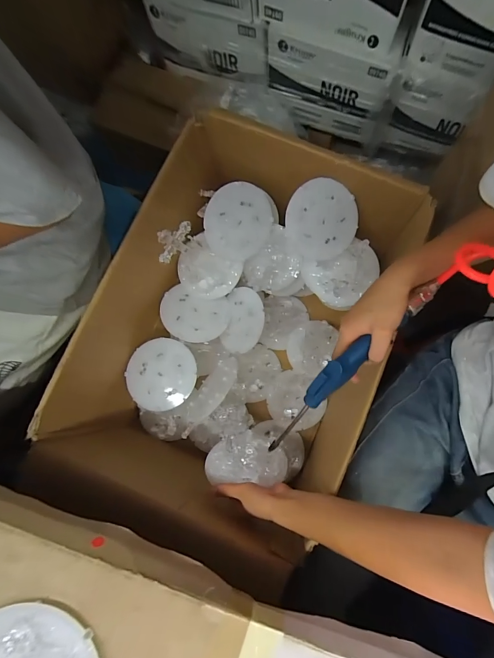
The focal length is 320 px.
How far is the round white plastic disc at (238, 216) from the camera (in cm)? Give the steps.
Edges: (238, 181), (238, 262)
Real size ≈ 14.0 cm
Size in the image = 262 − 181 = 81 px
Distance from the camera = focal length × real size ÷ size in the image = 320 × 14.0 ÷ 81 = 55.3 cm
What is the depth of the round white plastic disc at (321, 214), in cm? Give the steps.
Edges: (320, 177), (320, 261)
Real size ≈ 14.6 cm
Size in the image = 261 − 177 = 84 px
Distance from the camera = focal length × real size ÷ size in the image = 320 × 14.6 ÷ 84 = 55.6 cm
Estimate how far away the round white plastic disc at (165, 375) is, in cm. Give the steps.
Edges: (159, 337), (159, 412)
Real size ≈ 13.7 cm
Size in the image = 412 − 337 = 75 px
Distance from the camera = focal length × real size ÷ size in the image = 320 × 13.7 ÷ 75 = 58.5 cm
